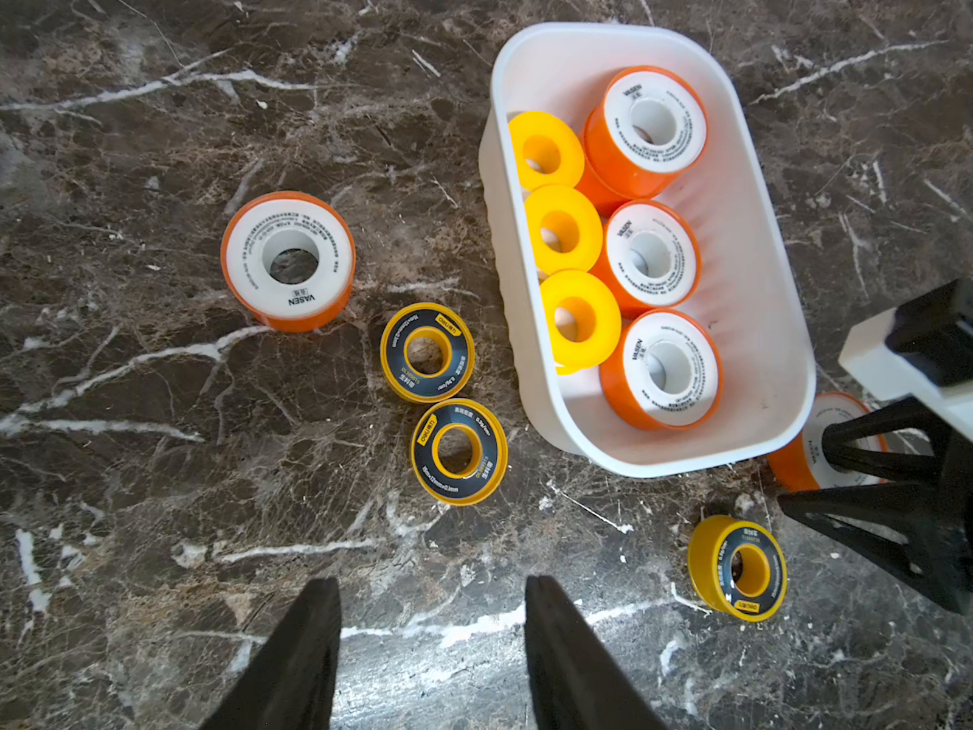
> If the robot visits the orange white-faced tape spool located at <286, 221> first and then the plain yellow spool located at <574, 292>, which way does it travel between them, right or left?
right
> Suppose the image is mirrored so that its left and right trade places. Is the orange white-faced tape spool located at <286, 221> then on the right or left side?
right
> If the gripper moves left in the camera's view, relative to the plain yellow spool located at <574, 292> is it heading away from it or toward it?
away from it
